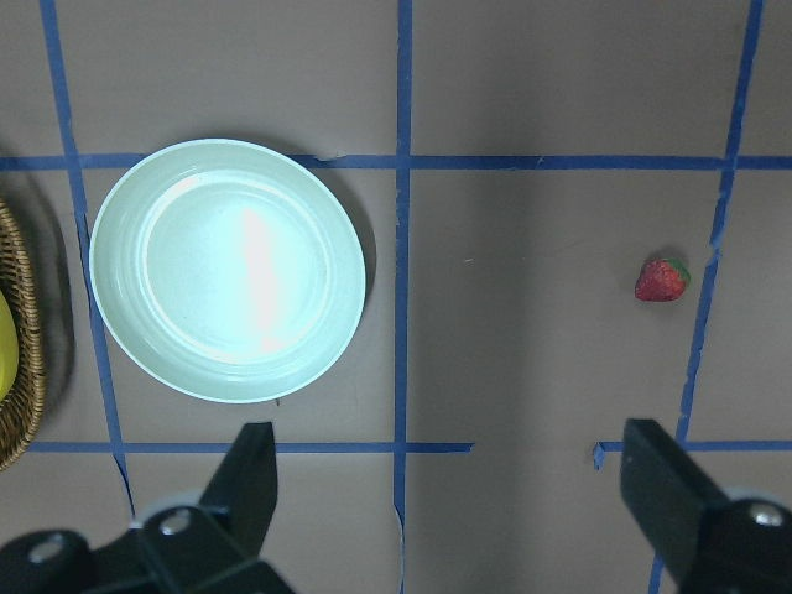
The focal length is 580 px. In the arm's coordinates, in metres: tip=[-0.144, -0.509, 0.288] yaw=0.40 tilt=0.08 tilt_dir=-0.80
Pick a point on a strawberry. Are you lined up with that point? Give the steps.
Strawberry: at (663, 279)
Where the gripper would land: (418, 239)
Offset right in the picture ≈ 0.177 m
Offset up in the picture ≈ -0.028 m
Picture right, in the arm's axes = (cos(yaw), sin(yaw)) = (cos(0.40), sin(0.40)) = (0.921, 0.389)
Picture up, in the arm's axes = (-sin(yaw), cos(yaw)) = (-0.389, 0.921)
Move = offset right × picture right + offset up × picture up = 0.177 × (0.921, 0.389) + (-0.028) × (-0.389, 0.921) = (0.174, 0.043) m
New position = tip + move = (-0.144, -0.509) + (0.174, 0.043) = (0.030, -0.466) m
Length of the move = √(0.174² + 0.043²) = 0.179 m
Lined up (within 0.02 m)? 0.179 ≥ 0.02, so no
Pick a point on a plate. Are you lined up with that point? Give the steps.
Plate: at (229, 272)
Where the gripper would land: (418, 239)
Offset right in the picture ≈ -0.143 m
Offset up in the picture ≈ -0.021 m
Picture right, in the arm's axes = (cos(yaw), sin(yaw)) = (cos(0.40), sin(0.40)) = (0.921, 0.389)
Picture up, in the arm's axes = (-sin(yaw), cos(yaw)) = (-0.389, 0.921)
Move = offset right × picture right + offset up × picture up = -0.143 × (0.921, 0.389) + (-0.021) × (-0.389, 0.921) = (-0.124, -0.075) m
New position = tip + move = (-0.144, -0.509) + (-0.124, -0.075) = (-0.268, -0.584) m
Length of the move = √((-0.124)² + (-0.075)²) = 0.145 m
Lined up (within 0.02 m)? 0.145 ≥ 0.02, so no
